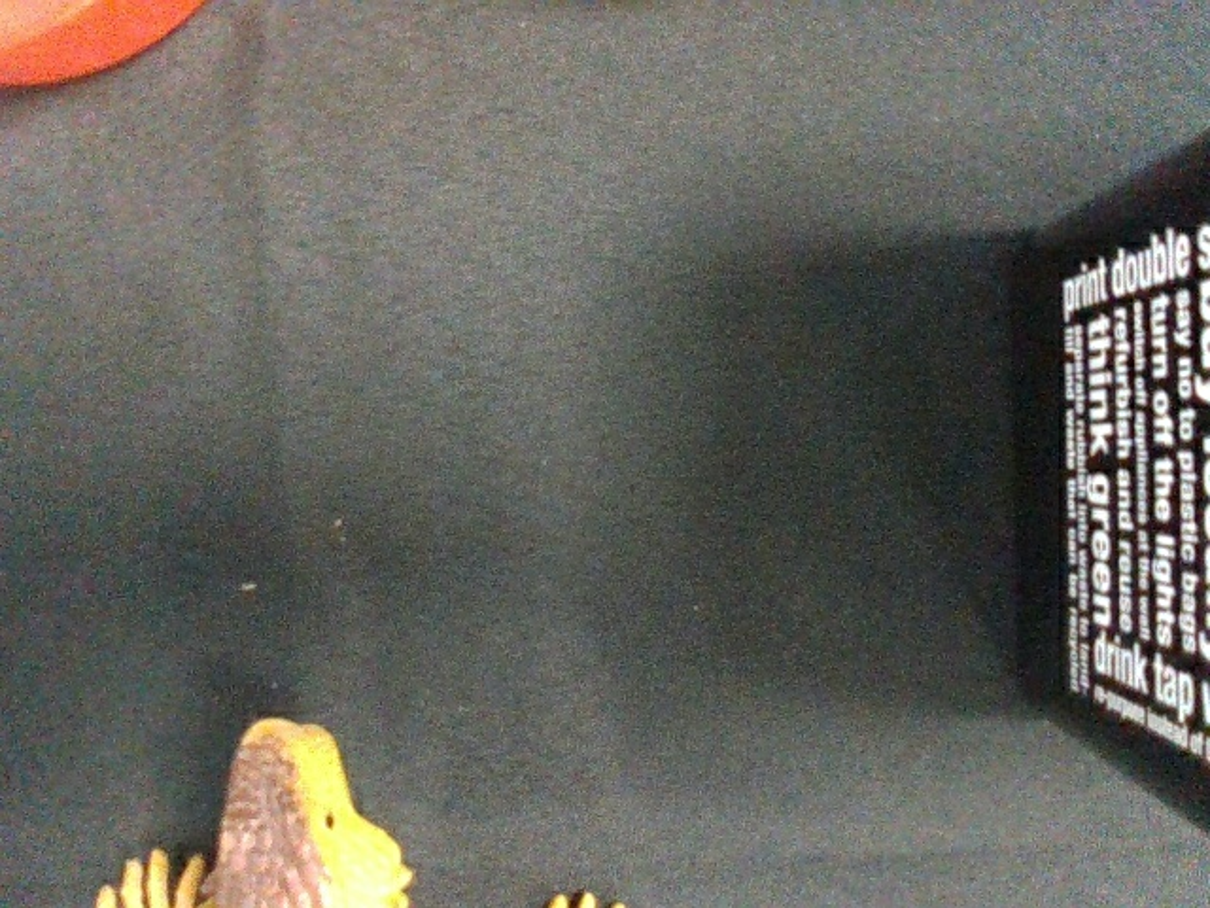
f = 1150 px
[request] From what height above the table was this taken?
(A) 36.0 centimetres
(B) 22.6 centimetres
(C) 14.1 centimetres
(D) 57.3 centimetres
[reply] B
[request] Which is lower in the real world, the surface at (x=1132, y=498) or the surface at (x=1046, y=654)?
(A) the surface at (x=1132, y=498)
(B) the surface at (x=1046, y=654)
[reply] B
